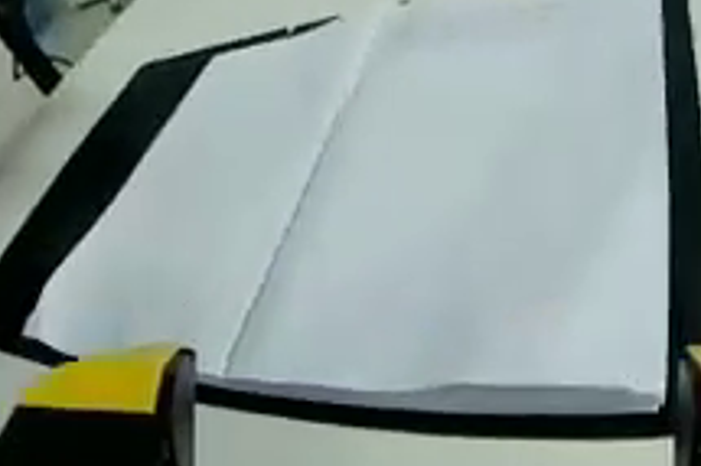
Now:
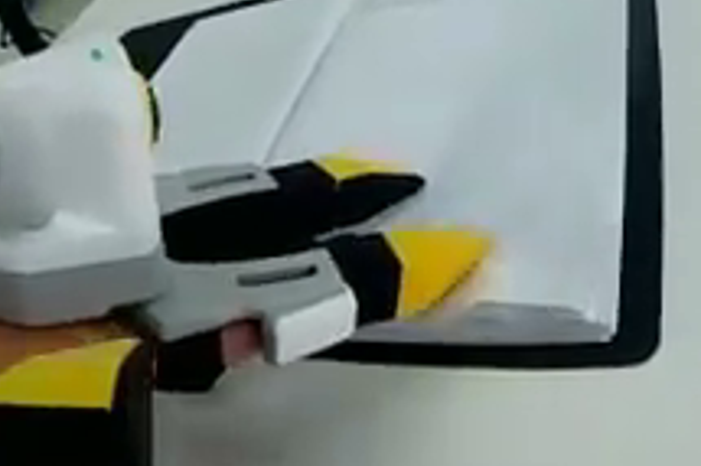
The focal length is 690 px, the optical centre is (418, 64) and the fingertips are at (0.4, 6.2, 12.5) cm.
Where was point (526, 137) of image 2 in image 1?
[562, 191]
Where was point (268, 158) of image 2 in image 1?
[297, 210]
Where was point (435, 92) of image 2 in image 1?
[468, 141]
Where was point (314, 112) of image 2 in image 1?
[343, 161]
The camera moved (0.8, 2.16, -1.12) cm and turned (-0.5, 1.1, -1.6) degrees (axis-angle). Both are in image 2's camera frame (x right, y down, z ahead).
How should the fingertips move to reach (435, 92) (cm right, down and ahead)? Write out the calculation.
Match in image 1: (468, 141)
Lens distortion: small
With the camera's turn undone = (468, 141) rotated by (0.5, -1.1, 1.6) degrees = (453, 136)
Shift in y = 136 - 92 = 44 px
Pixels from centre = 136 - 64 = 72 px
Depth = (focal length * move down - pixels from centre * move ahead) / shift = (690 * 2.16 - 72 * (-1.12)) / 44 = (1490.4 - (-80.64)) / 44 = 1571.04 / 44 = 35.7 cm
Right of the camera = (x - centre x) * depth / focal length = (435 - 418) * 35.7 / 690 = 0.9 cm
Down from the camera = (y - centre y) * depth / focal length = (92 - 64) * 35.7 / 690 = 1.4 cm
Offset = (right, down, depth) - fingertips = (0.9, 1.4, 35.7) - (0.4, 6.2, 12.5) = (0.5, -4.8, 23.2) cm
Between the fingers? no
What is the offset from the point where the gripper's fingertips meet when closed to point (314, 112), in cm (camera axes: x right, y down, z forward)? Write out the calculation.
Match in image 1: (343, 161)
Lens distortion: small
With the camera's turn undone = (343, 161) rotated by (0.5, -1.1, 1.6) degrees = (327, 153)
Shift in y = 153 - 112 = 41 px
Pixels from centre = 153 - 64 = 89 px
Depth = (focal length * move down - pixels from centre * move ahead) / shift = (690 * 2.16 - 89 * (-1.12)) / 41 = (1490.4 - (-99.68)) / 41 = 1590.08 / 41 = 38.8 cm
Right of the camera = (x - centre x) * depth / focal length = (314 - 418) * 38.8 / 690 = -5.8 cm
Down from the camera = (y - centre y) * depth / focal length = (112 - 64) * 38.8 / 690 = 2.7 cm
Offset = (right, down, depth) - fingertips = (-5.8, 2.7, 38.8) - (0.4, 6.2, 12.5) = (-6.2, -3.5, 26.3) cm
Between the fingers? no
